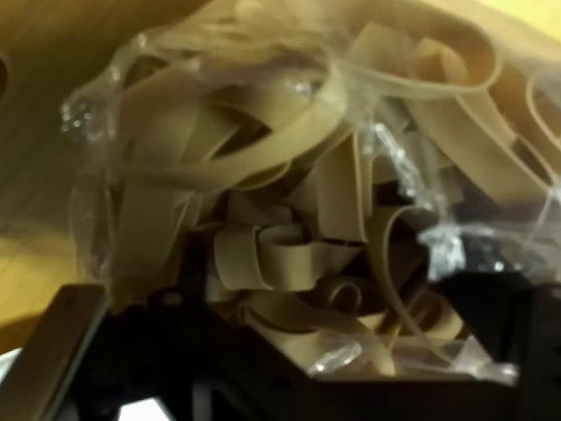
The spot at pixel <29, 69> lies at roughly 0.132 meters from the camera.
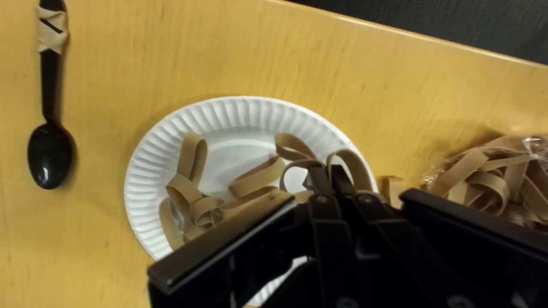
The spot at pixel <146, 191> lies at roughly 0.286 meters from the camera.
